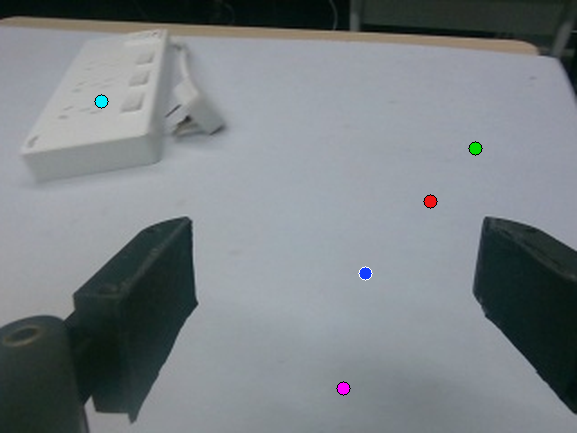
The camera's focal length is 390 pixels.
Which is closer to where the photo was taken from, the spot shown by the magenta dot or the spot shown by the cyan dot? spot shown by the magenta dot
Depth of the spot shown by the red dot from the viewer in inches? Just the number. 9.1
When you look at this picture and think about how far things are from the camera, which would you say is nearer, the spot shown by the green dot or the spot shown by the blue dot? spot shown by the blue dot
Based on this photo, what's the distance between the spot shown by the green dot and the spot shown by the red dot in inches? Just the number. 2.6
